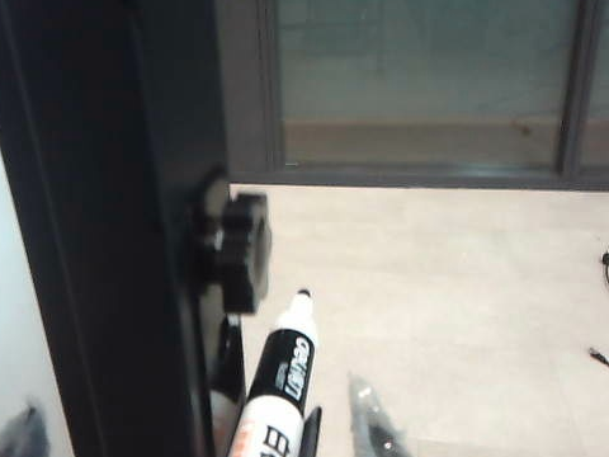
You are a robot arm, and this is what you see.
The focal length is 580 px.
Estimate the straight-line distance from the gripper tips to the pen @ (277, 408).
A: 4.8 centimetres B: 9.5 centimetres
A

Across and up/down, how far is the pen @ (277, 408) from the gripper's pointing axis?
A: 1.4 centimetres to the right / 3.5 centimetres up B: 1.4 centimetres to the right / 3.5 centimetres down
B

